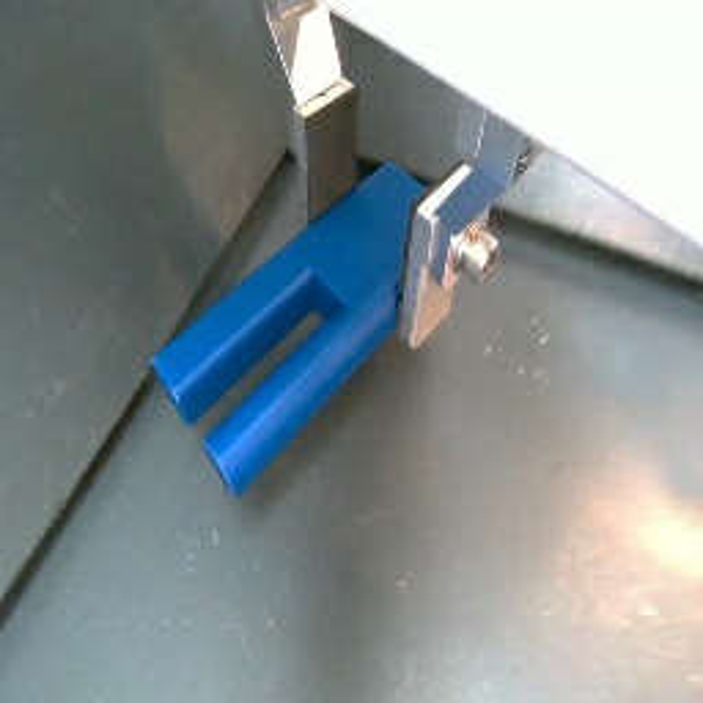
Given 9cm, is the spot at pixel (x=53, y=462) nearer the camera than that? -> no
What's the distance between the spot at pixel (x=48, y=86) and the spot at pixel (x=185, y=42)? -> ~5.6cm
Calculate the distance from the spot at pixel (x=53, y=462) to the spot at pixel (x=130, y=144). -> approx 8.5cm
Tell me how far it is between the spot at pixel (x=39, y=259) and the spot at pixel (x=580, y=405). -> Roughly 18.7cm.
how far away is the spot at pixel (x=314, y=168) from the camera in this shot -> Somewhere near 14.7cm.
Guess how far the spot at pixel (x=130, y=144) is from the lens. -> It's 15.3cm away.
